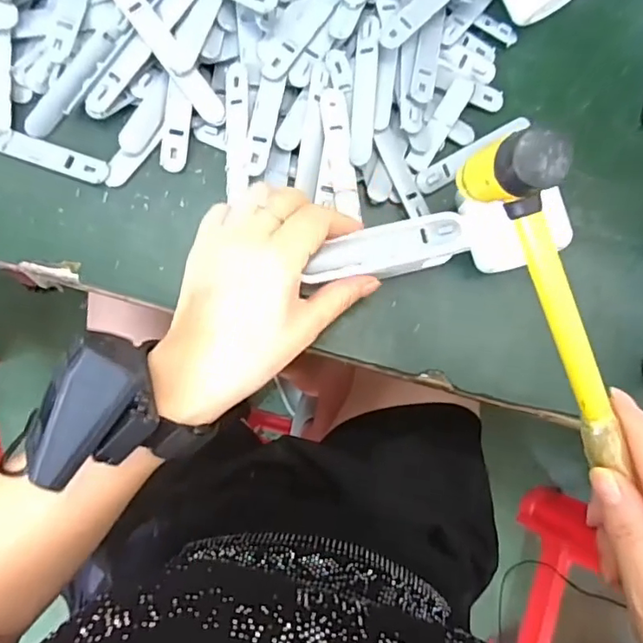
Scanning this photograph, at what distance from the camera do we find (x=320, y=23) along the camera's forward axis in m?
0.347

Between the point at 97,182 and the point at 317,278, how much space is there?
14.9cm

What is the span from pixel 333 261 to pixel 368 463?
0.690 ft

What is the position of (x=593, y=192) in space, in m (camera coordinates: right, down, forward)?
(0.188, -0.089, 0.373)

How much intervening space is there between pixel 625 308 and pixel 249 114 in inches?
10.88

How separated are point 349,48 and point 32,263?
9.30 inches

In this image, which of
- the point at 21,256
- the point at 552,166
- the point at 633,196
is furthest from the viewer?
the point at 633,196

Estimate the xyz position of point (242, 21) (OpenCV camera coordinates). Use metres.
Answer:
(-0.047, -0.182, 0.342)

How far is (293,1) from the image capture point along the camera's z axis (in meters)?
0.348

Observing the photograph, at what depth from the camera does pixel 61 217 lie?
33.8 cm

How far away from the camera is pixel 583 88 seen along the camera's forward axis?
38.9 centimetres

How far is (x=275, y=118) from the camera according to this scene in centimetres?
34.2

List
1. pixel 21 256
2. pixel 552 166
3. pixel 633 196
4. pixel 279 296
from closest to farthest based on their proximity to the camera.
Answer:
pixel 552 166 < pixel 279 296 < pixel 21 256 < pixel 633 196

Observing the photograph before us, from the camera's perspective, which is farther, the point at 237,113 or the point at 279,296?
the point at 237,113

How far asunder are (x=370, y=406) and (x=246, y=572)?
0.308 meters

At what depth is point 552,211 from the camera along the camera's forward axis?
1.061 feet

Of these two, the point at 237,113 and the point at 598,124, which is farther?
the point at 598,124

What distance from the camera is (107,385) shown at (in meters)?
0.237

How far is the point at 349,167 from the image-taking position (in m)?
0.348

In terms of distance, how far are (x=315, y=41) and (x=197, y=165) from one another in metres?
0.107

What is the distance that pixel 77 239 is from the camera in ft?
1.106

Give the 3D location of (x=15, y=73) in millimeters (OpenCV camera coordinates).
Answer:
(-181, -147, 339)

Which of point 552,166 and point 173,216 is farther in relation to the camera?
point 173,216
